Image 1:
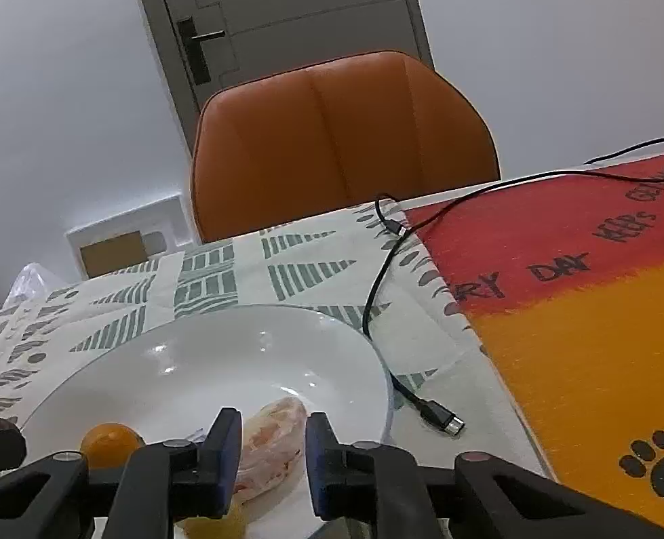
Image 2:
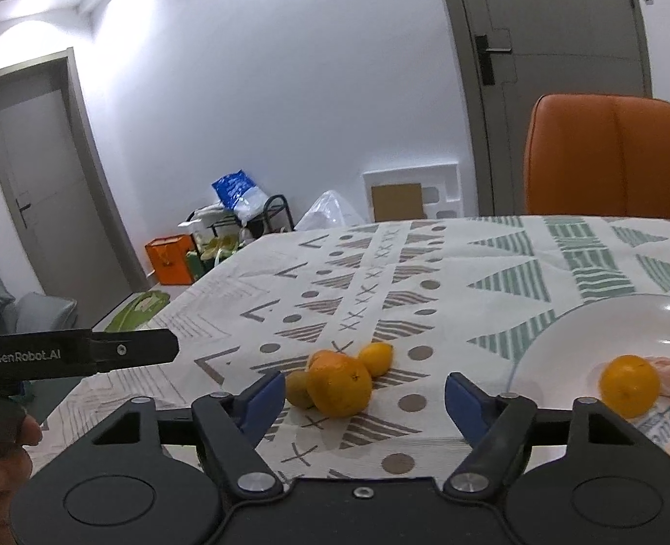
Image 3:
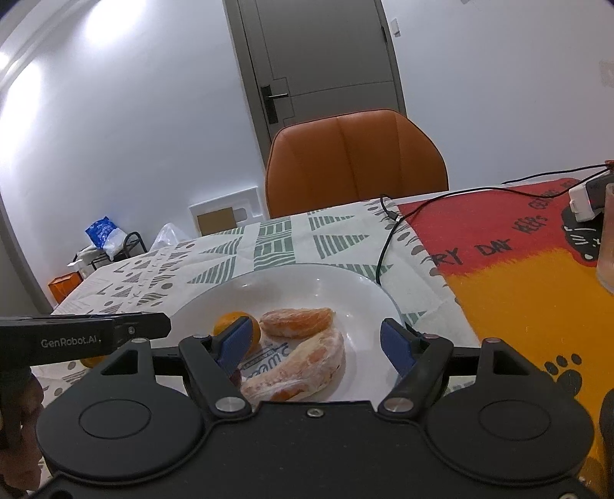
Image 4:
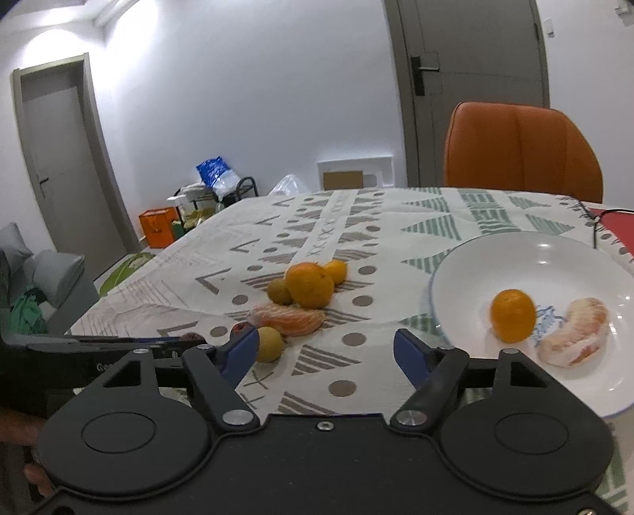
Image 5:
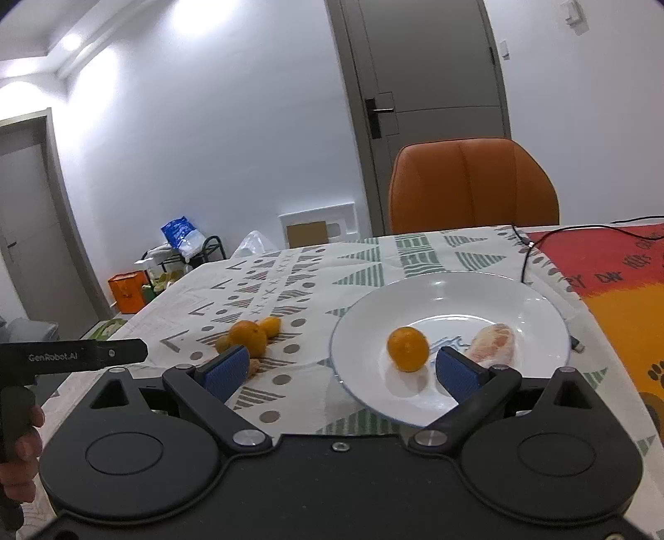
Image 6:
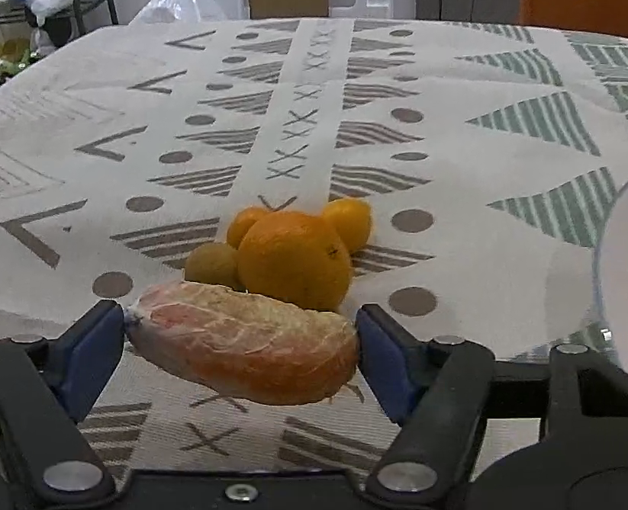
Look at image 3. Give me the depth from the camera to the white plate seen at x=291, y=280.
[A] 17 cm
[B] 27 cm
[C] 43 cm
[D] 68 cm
[B]
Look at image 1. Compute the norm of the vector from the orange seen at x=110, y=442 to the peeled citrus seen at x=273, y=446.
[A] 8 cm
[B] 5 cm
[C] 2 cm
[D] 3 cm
[A]
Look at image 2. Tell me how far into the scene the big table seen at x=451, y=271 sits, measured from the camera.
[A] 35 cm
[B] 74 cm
[A]
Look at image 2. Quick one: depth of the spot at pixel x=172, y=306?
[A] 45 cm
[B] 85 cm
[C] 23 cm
[A]
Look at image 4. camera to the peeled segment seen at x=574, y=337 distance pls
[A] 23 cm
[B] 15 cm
[B]
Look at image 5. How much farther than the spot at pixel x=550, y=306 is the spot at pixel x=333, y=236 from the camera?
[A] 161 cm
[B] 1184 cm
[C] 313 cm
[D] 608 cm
[A]
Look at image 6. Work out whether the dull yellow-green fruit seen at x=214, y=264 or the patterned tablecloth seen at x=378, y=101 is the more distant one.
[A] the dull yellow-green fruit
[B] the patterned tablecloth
[B]
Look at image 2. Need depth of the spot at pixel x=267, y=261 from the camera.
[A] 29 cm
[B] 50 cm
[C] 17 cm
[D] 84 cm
[B]
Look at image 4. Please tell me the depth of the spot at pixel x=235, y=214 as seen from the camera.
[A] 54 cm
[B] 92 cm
[A]
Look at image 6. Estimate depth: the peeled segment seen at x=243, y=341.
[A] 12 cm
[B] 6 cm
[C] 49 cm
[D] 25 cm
[A]
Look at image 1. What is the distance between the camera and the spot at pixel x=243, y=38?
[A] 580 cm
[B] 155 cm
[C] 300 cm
[B]
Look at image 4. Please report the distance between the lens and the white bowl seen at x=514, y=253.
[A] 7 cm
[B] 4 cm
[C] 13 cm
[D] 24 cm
[D]
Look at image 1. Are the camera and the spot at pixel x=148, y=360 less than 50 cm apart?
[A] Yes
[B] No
[A]
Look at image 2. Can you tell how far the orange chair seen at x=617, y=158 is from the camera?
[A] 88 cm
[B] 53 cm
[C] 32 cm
[B]
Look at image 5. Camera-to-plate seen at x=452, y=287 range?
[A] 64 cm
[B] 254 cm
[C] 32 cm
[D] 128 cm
[C]
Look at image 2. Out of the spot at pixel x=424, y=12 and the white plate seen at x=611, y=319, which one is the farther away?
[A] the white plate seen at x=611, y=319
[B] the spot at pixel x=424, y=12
[B]
